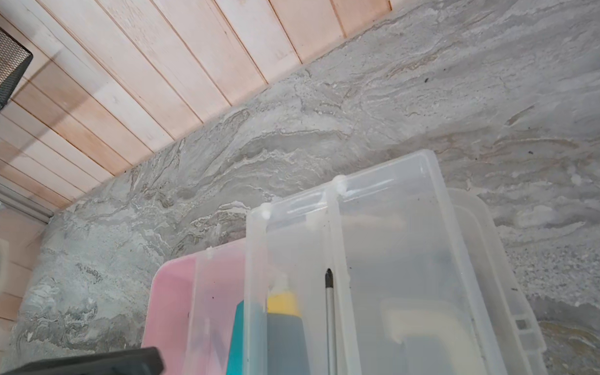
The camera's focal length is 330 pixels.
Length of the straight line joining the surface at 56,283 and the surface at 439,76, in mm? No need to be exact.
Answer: around 733 millimetres
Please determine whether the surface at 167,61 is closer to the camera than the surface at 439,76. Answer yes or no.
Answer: no
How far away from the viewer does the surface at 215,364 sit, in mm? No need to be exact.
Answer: around 329 millimetres
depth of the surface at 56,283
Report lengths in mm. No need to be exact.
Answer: around 580 millimetres
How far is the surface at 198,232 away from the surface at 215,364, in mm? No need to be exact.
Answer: around 186 millimetres
